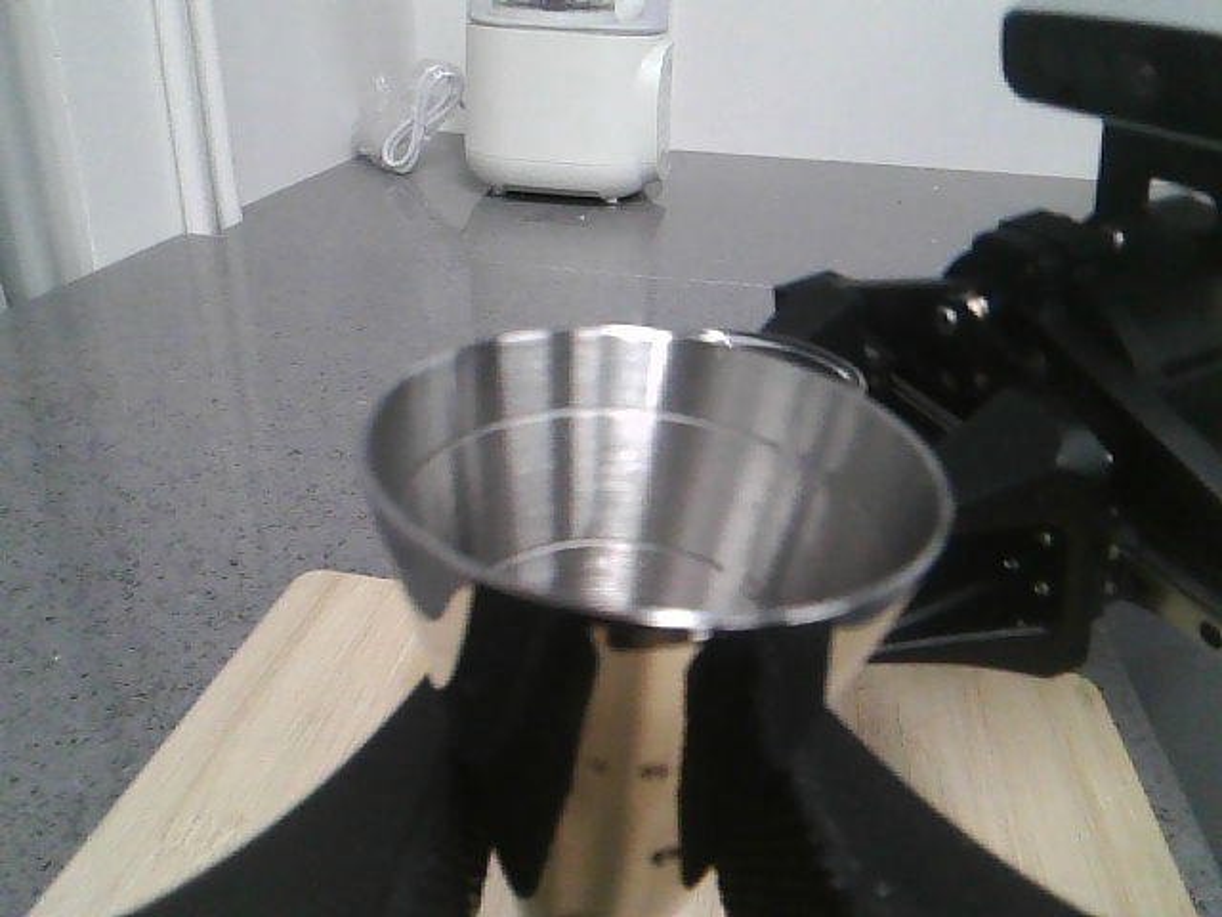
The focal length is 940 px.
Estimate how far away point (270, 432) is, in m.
0.465
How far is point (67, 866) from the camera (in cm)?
22.6
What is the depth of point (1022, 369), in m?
0.192
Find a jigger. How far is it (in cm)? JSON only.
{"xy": [659, 535], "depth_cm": 11.6}
